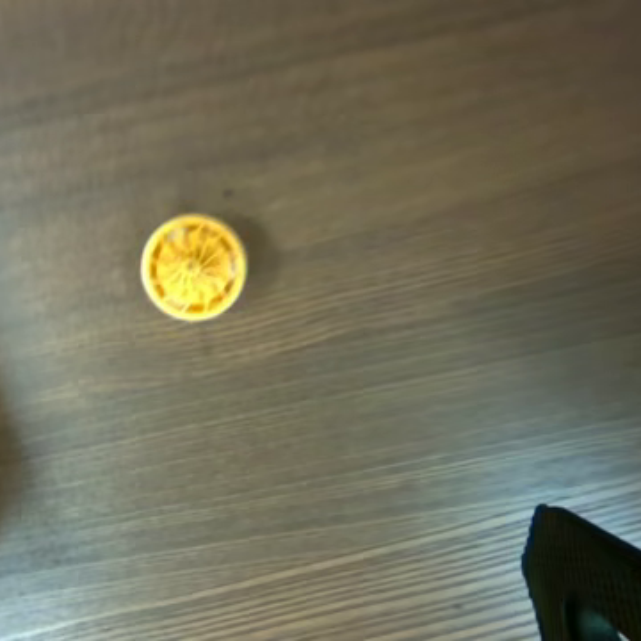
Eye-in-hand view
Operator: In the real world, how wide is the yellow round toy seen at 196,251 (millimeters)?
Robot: 51 millimeters or so.
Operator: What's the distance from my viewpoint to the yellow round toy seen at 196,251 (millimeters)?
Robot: Around 283 millimeters.
